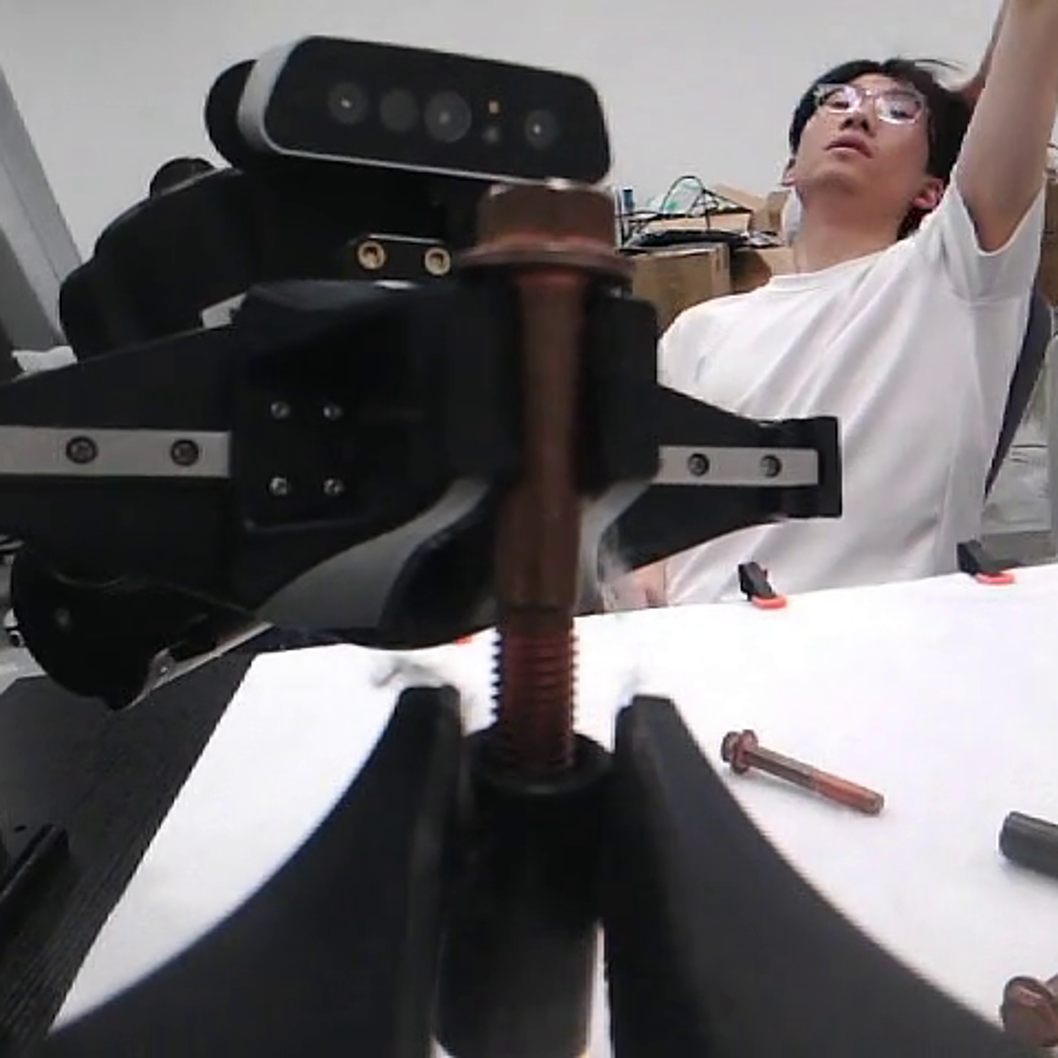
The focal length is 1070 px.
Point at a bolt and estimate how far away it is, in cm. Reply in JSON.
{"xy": [743, 754], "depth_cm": 47.9}
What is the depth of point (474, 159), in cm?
21.2
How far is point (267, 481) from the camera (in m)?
0.16
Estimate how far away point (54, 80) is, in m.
3.35
